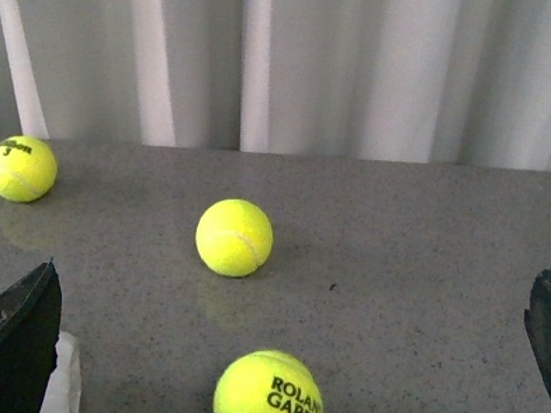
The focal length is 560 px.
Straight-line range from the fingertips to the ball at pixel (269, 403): 25.0 centimeters.
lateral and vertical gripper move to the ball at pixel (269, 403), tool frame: Right: 0.9 centimeters / down: 21.3 centimeters.
